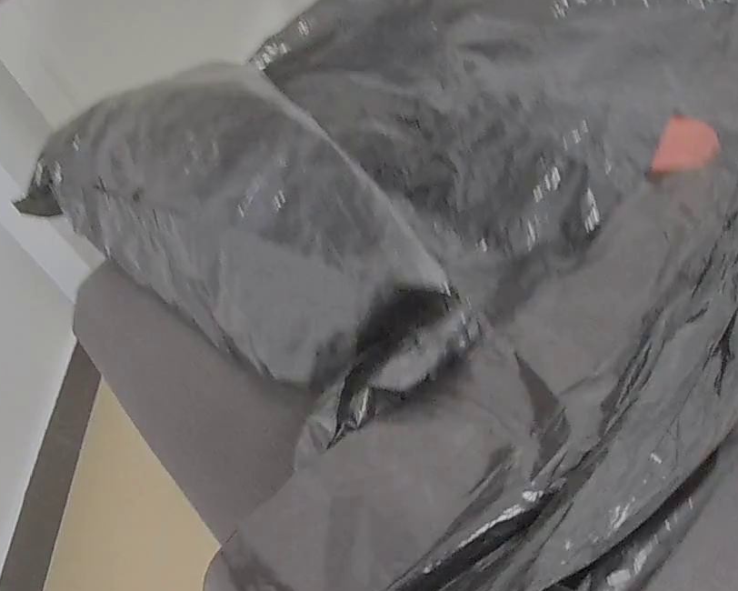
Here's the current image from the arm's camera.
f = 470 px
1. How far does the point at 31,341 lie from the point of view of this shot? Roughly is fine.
Approx. 63 cm
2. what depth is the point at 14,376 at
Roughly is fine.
Approx. 58 cm
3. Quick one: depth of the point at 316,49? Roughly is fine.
Approx. 32 cm
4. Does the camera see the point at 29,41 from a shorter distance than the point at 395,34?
No
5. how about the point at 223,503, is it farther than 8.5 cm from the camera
Yes
